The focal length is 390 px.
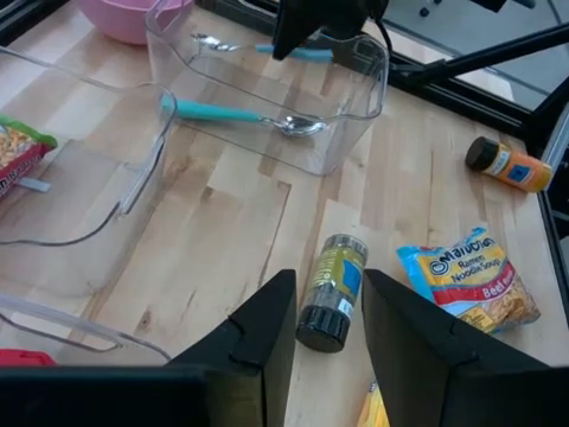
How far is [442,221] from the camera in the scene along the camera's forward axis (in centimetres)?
47.9

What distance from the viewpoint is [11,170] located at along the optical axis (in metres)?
0.333

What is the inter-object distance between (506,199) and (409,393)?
55.5cm

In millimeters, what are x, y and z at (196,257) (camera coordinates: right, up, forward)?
(-82, -42, 362)

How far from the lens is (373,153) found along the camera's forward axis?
20.35 inches

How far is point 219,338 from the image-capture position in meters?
0.066

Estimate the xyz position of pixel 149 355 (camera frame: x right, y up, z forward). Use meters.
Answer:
(-0.106, -0.112, 0.305)

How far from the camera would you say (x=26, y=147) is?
344mm

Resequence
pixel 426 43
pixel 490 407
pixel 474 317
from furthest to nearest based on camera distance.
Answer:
pixel 426 43
pixel 474 317
pixel 490 407

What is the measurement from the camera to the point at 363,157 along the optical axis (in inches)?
19.92

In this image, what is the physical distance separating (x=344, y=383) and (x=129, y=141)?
1.068ft

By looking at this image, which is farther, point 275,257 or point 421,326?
point 275,257

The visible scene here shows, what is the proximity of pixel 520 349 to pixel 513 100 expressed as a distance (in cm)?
49.4

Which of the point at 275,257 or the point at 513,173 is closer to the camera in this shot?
the point at 275,257

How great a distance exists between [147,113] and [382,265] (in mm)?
317

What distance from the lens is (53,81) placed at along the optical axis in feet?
1.434

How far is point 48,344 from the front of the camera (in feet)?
0.953
